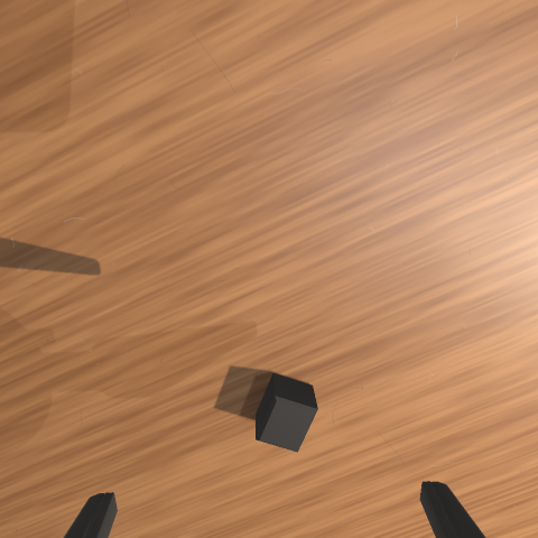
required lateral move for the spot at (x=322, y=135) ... right
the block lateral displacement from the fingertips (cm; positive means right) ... +1
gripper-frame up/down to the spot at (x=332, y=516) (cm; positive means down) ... +13
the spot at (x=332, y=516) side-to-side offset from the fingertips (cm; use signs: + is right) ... +4
